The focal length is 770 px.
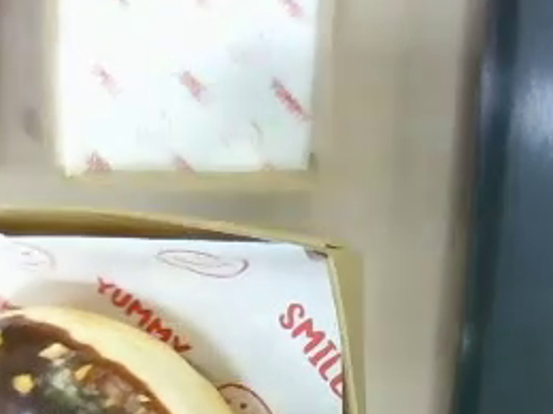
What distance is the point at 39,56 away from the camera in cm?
38.4

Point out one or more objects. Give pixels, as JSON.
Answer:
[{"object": "box", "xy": [101, 223]}]

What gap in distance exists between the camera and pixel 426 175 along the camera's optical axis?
375mm

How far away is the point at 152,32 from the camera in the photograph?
1.223 ft

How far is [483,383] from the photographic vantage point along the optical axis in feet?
1.280

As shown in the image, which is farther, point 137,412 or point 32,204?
point 32,204

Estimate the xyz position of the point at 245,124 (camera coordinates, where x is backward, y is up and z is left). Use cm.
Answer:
(-37.8, 4.1, 1.5)

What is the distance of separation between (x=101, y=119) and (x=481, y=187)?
190mm

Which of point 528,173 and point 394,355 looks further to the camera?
point 394,355

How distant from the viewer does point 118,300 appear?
5.78 inches

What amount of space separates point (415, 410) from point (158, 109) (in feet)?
0.688

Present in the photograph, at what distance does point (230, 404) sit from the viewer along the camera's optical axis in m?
0.148

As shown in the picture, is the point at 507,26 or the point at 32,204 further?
the point at 32,204

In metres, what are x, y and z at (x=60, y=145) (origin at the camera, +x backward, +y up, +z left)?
(-0.393, 0.034, 0.112)

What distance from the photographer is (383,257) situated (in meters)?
0.387

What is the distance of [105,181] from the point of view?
0.397 metres

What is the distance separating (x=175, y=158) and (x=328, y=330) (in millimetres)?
258

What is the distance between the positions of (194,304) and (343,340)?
0.094 ft
